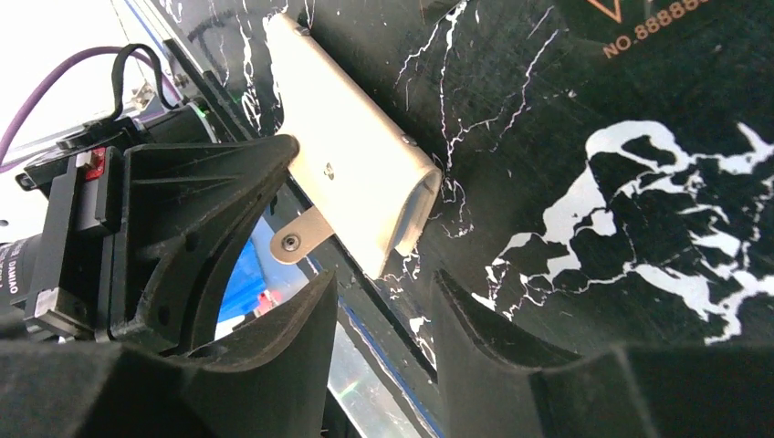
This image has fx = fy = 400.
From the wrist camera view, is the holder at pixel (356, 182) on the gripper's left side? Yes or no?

yes

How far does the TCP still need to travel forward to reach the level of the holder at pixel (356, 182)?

3.9 centimeters

